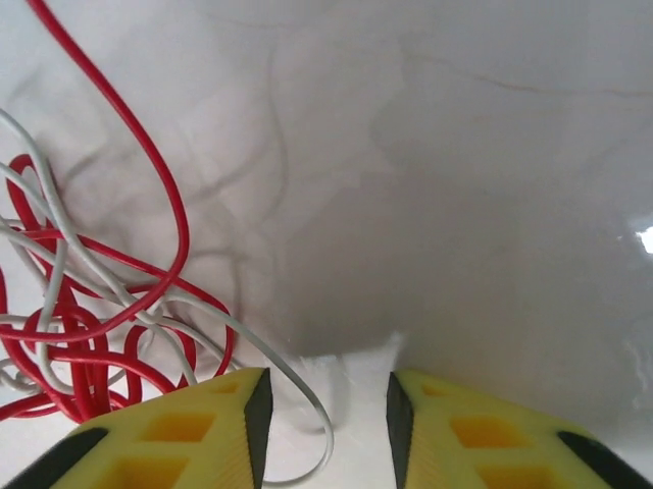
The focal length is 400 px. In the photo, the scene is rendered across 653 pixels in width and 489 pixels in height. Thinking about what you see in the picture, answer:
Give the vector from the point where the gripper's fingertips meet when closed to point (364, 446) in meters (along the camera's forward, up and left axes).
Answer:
(0.012, -0.020, -0.009)

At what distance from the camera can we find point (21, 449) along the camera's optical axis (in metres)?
0.170

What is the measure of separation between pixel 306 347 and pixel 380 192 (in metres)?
0.044

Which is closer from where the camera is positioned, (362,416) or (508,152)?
(508,152)

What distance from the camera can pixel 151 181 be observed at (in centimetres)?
9.5

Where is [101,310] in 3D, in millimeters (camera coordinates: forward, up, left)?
(119, -20, 67)

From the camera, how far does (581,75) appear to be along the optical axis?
6.2 centimetres

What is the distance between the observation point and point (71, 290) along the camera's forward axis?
10.8 centimetres

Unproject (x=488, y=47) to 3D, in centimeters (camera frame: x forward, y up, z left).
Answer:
(6.4, 3.2, -2.6)

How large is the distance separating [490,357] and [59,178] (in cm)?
11.4

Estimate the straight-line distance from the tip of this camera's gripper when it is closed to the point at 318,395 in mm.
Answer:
12

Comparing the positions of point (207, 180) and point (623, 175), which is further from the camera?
point (207, 180)

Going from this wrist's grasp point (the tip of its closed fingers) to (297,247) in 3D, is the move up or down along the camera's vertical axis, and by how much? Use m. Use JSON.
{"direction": "up", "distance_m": 0.033}

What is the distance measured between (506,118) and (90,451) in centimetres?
8.4

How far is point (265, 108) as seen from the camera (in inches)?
3.14

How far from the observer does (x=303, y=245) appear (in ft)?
0.291

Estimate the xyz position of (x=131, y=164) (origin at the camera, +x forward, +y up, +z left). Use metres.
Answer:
(0.096, 0.019, 0.046)

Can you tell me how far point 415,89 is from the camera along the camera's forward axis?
0.070 meters

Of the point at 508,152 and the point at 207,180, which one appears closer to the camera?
the point at 508,152

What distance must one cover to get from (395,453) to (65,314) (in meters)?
0.087

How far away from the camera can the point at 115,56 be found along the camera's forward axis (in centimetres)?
8.6

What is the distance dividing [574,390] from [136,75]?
0.114 meters

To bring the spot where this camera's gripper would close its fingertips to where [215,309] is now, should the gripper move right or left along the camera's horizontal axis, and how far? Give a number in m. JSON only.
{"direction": "left", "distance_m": 0.029}

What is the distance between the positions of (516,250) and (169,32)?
8.0 centimetres

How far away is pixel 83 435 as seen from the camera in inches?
2.46
